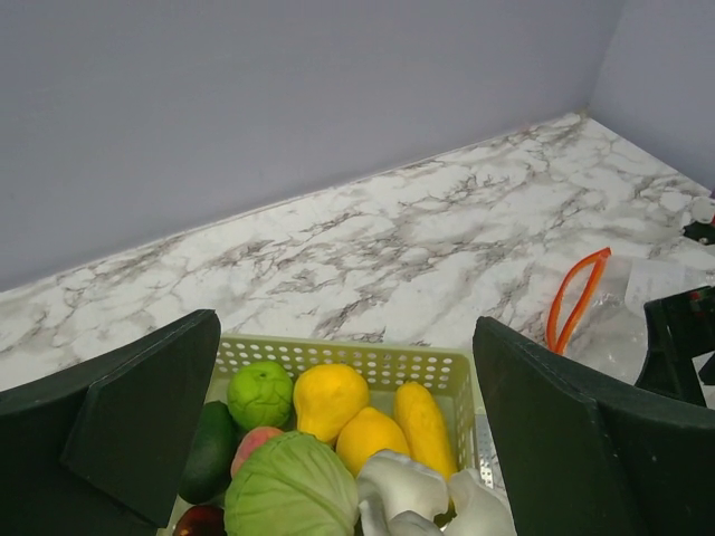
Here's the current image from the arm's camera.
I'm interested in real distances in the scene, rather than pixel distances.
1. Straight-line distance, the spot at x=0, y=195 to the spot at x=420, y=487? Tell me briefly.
About 575 mm.
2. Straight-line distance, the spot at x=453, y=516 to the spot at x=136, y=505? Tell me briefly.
About 292 mm.
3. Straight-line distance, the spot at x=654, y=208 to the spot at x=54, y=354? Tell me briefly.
About 862 mm.
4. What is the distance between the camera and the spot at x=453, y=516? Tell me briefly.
Around 328 mm.
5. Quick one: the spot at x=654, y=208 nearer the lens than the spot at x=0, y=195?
Nope
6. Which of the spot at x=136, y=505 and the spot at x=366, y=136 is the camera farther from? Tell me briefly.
The spot at x=366, y=136 is more distant.
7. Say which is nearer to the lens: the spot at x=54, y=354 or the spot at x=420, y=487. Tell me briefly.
The closer one is the spot at x=420, y=487.
